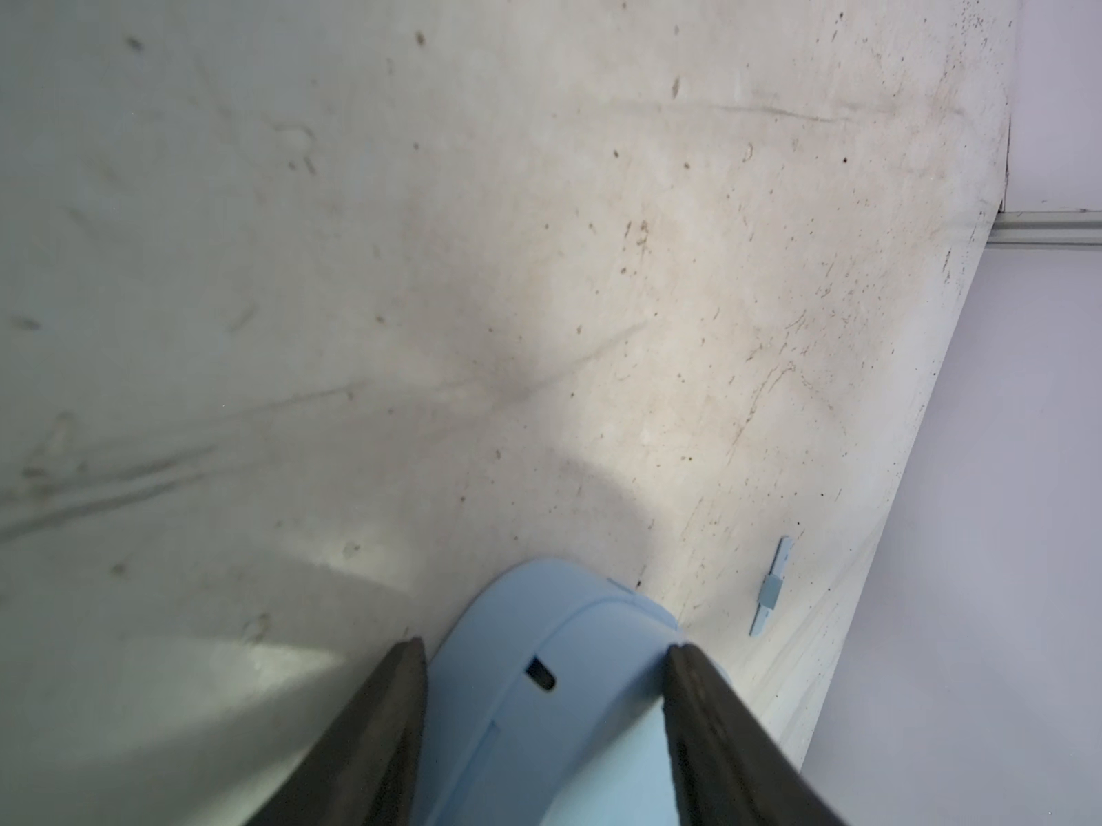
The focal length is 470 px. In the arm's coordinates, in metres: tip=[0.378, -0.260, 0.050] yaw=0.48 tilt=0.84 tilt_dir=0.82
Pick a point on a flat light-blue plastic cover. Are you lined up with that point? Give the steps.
Flat light-blue plastic cover: at (771, 587)
Where the gripper would land if lowered vertically: (551, 670)
Offset right in the image ≈ 0.195 m
Offset up in the image ≈ -0.079 m (measured parallel to the ground, though from here the point appears above the landing spot)
Image right, in the arm's axes = (cos(yaw), sin(yaw)) = (cos(0.48), sin(0.48)) = (0.887, 0.462)
Image up, in the arm's axes = (-sin(yaw), cos(yaw)) = (-0.462, 0.887)
Move = offset right × image right + offset up × image up = 0.195 × (0.887, 0.462) + (-0.079) × (-0.462, 0.887) = (0.209, 0.020) m
Target = tip + move = (0.378, -0.260) + (0.209, 0.020) = (0.587, -0.240) m
Distance to move = √(0.209² + 0.020²) = 0.210 m
Lined up (within 0.02 m)? 0.210 ≥ 0.02, so no
